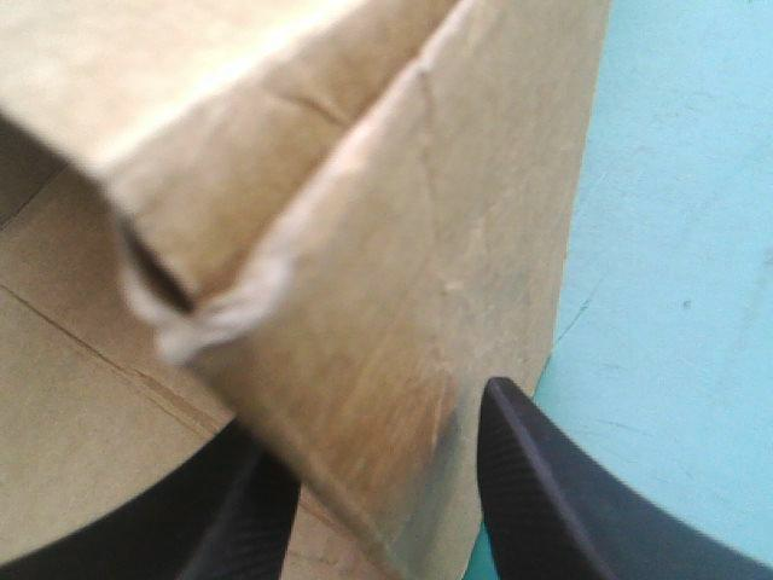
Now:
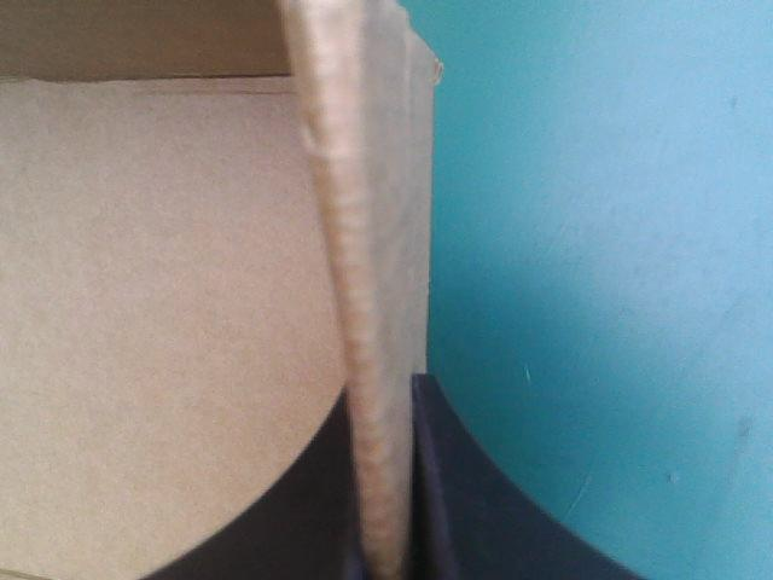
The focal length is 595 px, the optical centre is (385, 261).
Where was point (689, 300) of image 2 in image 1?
[720, 139]
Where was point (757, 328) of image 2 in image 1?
out of view
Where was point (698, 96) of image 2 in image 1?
out of view
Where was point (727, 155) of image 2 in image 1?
[761, 22]
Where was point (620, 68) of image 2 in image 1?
out of view
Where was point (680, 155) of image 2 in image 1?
[715, 18]
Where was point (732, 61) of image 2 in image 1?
out of view
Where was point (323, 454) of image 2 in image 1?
on the gripper
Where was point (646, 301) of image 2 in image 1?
[674, 138]
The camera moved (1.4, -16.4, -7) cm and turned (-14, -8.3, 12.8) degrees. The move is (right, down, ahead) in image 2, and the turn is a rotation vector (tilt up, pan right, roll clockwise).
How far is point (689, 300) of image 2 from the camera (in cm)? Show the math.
In image 1: (720, 139)
Lens distortion: small
Without the rotation = (720, 139) rotated by (14, 8.3, -12.8) degrees = (828, -147)
Shift in y = -147 - 300 = -447 px
Pixels from centre = -147 - 261 = -408 px
Depth = (focal length × move down - pixels from centre × move ahead) / shift = (595 × (-16.4) - (-408) × (-7)) / (-447) = (-9758 - 2856) / (-447) = -12614 / (-447) = 28.2 cm
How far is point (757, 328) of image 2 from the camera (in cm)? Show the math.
In image 1: out of view, so can't triangulate
Depth ≈ 27.3 cm
